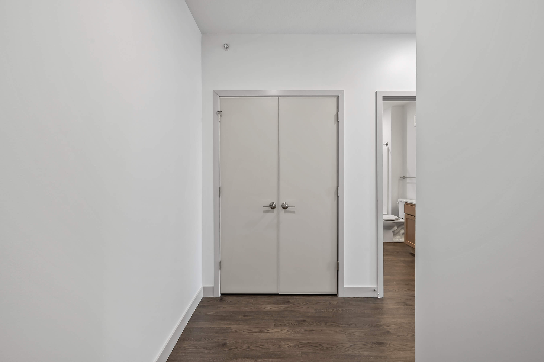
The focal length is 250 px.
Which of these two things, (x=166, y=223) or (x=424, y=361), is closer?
(x=424, y=361)

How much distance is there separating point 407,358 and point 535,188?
167 cm

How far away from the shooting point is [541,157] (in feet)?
1.98

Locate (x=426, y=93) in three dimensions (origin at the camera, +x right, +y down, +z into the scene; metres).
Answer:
(0.62, -0.35, 1.02)

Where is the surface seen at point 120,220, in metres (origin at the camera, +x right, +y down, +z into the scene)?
(-0.72, 0.19, 1.21)

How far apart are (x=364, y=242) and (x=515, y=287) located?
206 centimetres

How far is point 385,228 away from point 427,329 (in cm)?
374

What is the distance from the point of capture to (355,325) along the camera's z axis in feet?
6.93

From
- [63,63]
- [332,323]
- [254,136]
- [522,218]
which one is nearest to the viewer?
[522,218]

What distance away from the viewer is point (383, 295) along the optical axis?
104 inches

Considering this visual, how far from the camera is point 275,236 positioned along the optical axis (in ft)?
8.73

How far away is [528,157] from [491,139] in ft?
0.39

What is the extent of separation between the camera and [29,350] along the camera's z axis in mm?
746

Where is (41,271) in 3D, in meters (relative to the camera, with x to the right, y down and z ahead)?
(-0.72, 0.28, 0.79)

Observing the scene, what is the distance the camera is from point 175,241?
6.31 feet

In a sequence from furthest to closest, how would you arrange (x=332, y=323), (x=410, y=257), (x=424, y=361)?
(x=410, y=257)
(x=332, y=323)
(x=424, y=361)

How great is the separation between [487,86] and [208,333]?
224 cm

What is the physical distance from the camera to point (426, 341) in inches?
40.2

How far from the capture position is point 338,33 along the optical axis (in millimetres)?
2598

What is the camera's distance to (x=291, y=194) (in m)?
2.66

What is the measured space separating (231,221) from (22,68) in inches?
82.5

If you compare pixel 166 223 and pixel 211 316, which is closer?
pixel 166 223
